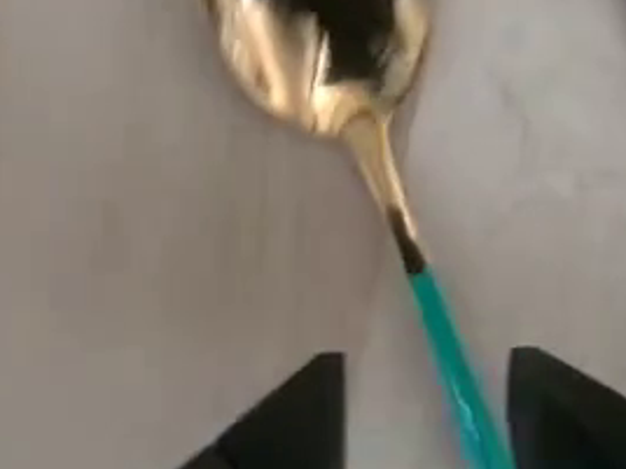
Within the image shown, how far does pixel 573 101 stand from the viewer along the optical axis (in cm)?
12.6

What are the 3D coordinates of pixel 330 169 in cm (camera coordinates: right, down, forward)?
(0.3, -1.1, 12.9)

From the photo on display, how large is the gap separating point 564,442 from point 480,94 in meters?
0.065

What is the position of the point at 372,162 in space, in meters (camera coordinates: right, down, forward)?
(0.010, -0.012, 0.129)

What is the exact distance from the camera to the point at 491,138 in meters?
0.128

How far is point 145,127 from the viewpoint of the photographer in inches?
5.12

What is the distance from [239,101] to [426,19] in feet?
0.112

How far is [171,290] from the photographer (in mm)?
133

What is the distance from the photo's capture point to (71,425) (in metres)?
0.136

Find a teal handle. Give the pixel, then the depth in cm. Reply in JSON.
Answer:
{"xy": [463, 386], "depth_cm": 13.3}

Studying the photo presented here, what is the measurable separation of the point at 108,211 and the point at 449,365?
0.065 m

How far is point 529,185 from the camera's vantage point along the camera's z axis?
12.8 cm

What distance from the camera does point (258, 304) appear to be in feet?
0.434

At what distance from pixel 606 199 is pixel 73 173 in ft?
0.300

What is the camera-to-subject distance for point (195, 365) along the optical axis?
0.439 ft
